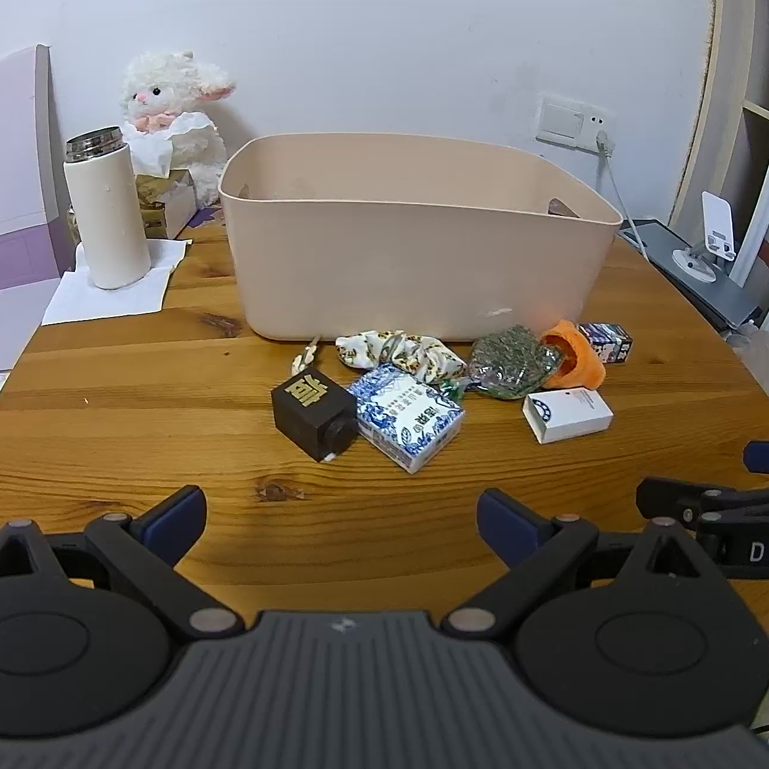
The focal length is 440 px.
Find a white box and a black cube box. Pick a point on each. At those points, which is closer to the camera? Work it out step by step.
White box: pixel (567, 414), depth ≈ 26.4 cm
Black cube box: pixel (314, 411), depth ≈ 23.9 cm
Comparison: 23.9 < 26.4
Closer: black cube box
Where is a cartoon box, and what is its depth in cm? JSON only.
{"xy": [608, 342], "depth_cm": 31.2}
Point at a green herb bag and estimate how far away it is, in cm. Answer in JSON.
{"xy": [511, 361], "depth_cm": 28.8}
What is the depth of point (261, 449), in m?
0.258
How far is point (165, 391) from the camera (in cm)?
29.1
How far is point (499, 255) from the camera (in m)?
0.263
